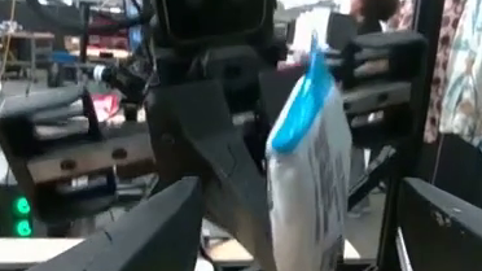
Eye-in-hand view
| wrist frame vert delta from the gripper axis to the packet | 22 mm up. |
| the packet z-depth | 88 mm. |
